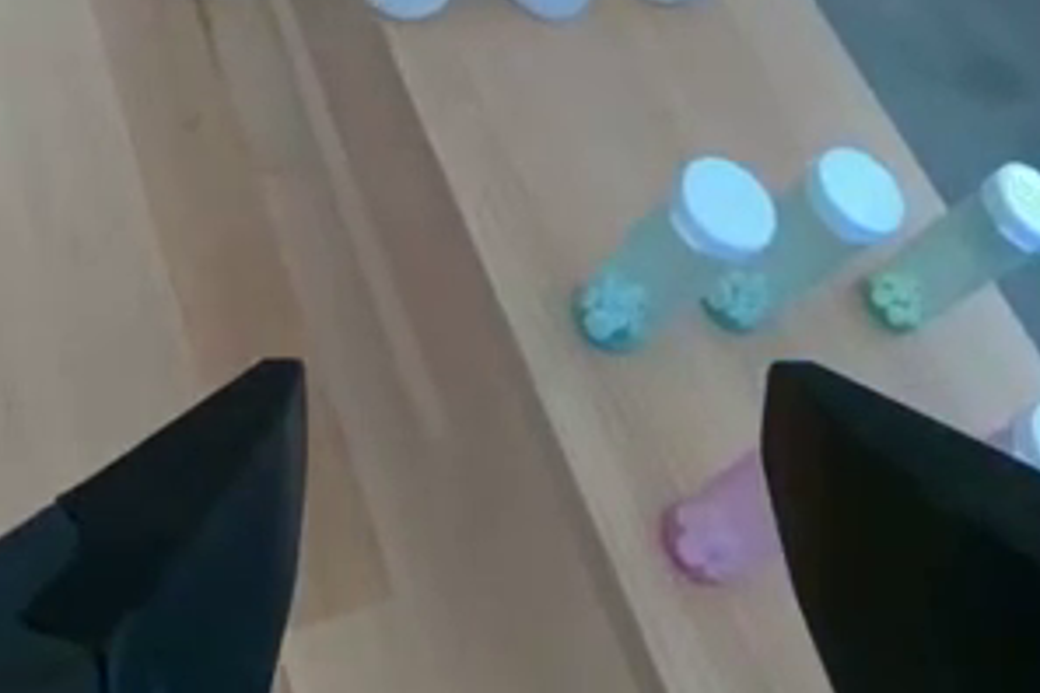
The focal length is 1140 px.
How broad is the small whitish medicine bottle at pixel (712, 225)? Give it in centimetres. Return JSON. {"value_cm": 2.2}
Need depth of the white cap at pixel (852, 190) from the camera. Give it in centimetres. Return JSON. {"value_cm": 29.6}
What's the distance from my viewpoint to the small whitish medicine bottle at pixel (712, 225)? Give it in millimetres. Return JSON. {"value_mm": 270}
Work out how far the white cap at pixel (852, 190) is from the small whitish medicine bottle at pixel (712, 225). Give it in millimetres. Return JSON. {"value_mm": 52}
